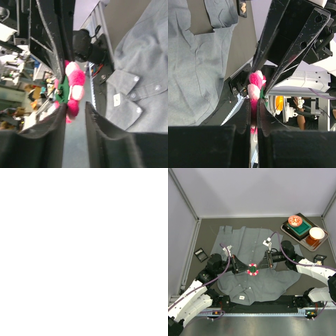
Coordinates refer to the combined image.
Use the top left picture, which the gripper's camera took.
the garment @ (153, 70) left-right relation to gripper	right
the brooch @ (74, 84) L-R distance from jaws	left by 1 mm
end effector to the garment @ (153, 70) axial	146 mm
